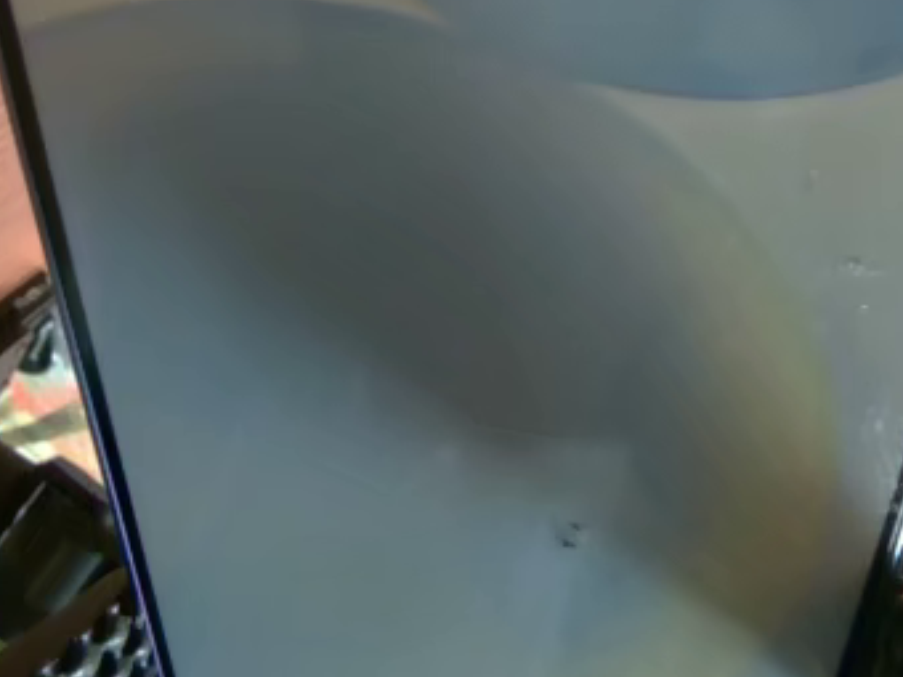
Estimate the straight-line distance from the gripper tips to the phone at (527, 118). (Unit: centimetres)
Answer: 5.7 centimetres.
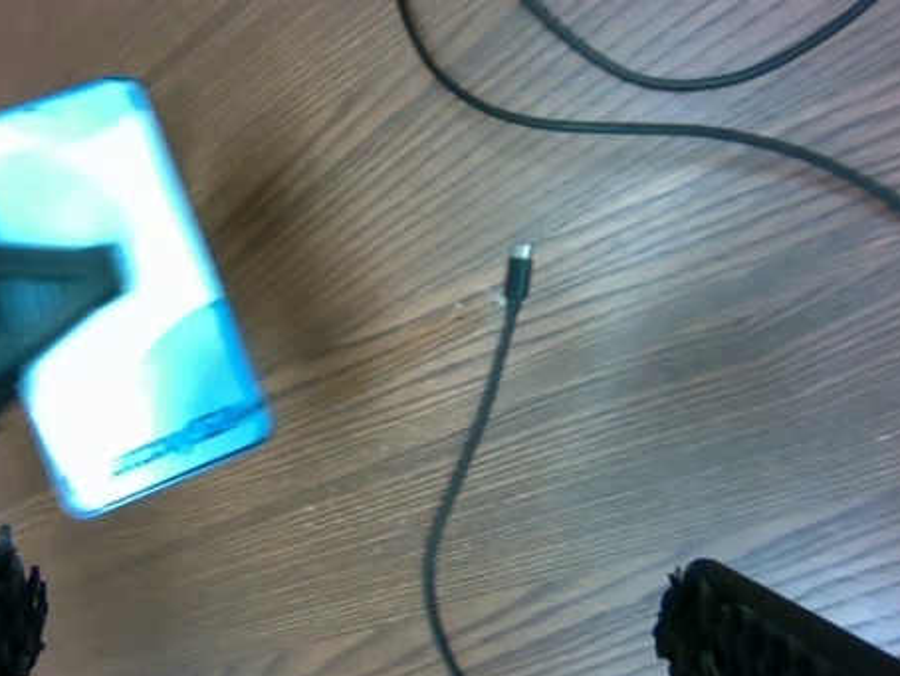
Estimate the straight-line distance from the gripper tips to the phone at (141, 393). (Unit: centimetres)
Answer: 16.3 centimetres.
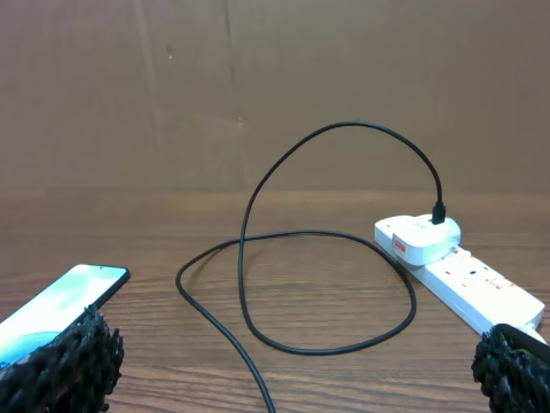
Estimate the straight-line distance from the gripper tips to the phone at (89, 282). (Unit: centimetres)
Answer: 39.8 centimetres.
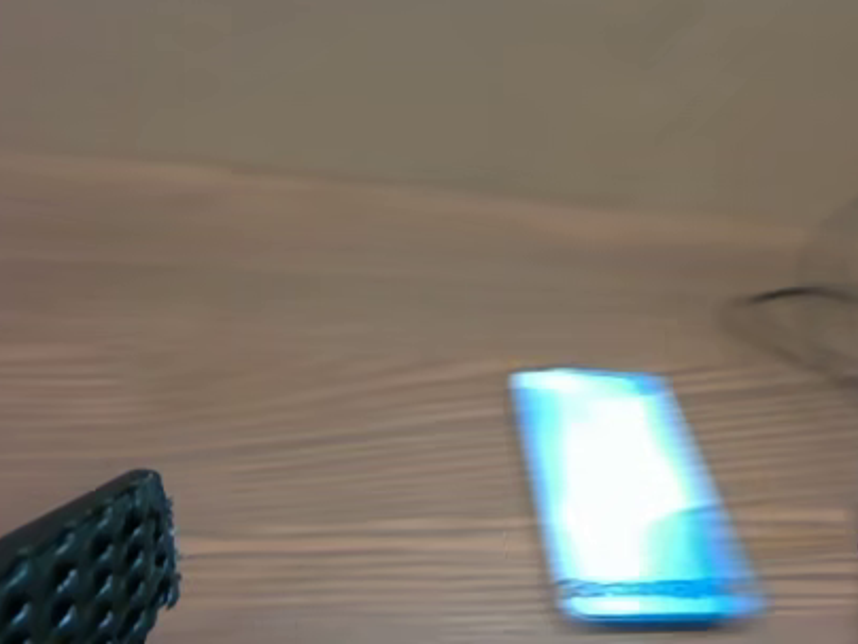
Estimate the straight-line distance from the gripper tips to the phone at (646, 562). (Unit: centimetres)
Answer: 23.4 centimetres.
